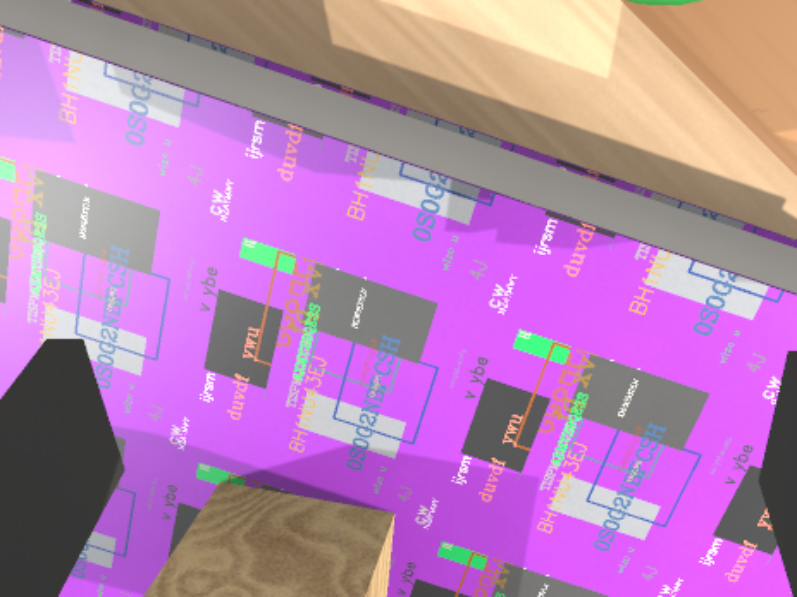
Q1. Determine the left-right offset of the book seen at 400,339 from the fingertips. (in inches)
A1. Left by 0.5 inches.

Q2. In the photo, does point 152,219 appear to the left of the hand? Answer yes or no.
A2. Yes.

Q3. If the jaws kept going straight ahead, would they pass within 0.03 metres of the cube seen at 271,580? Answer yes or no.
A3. No.

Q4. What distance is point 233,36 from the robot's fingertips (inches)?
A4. 4.1 inches.

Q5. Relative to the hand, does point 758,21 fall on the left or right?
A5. Right.

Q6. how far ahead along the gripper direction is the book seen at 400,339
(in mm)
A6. 45 millimetres.

